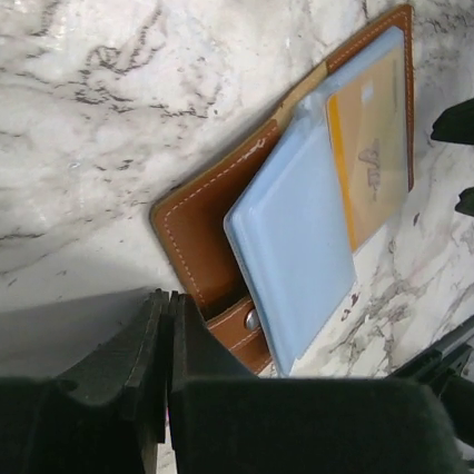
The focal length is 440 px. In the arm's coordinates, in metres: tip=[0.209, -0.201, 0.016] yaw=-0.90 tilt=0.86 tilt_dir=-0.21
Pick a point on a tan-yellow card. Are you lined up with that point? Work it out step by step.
Tan-yellow card: pixel (366, 111)
Spot straight below the gripper: (159, 296)
Error right in the picture ≈ 0.108 m
Error up in the picture ≈ 0.059 m
Picture right, in the arm's axes = (cos(yaw), sin(yaw)) = (cos(-0.90), sin(-0.90)) = (0.622, -0.783)
Picture up, in the arm's axes = (-sin(yaw), cos(yaw)) = (0.783, 0.622)
Move = error right × picture right + error up × picture up = 0.108 × (0.622, -0.783) + 0.059 × (0.783, 0.622) = (0.113, -0.048) m
New position = tip + move = (0.209, -0.201) + (0.113, -0.048) = (0.322, -0.249) m
Distance to move = √(0.113² + (-0.048)²) = 0.123 m
Lined up (within 0.02 m)? 0.123 ≥ 0.02, so no
